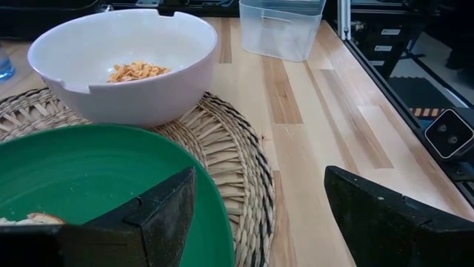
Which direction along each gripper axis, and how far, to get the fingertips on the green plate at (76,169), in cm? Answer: Go 16.4 cm to the left, 5.1 cm down and 10.3 cm forward.
